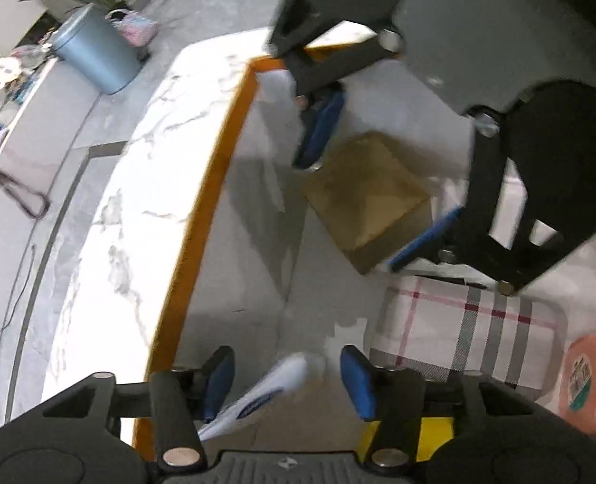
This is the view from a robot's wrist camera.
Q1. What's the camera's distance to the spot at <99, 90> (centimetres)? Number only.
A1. 131.0

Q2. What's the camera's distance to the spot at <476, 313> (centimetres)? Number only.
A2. 17.7

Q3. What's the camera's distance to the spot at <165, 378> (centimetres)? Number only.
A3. 9.3

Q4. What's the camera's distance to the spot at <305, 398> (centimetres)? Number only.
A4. 19.1

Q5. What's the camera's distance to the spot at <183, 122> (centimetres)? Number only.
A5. 33.6

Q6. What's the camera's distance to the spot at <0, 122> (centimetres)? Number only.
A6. 103.7

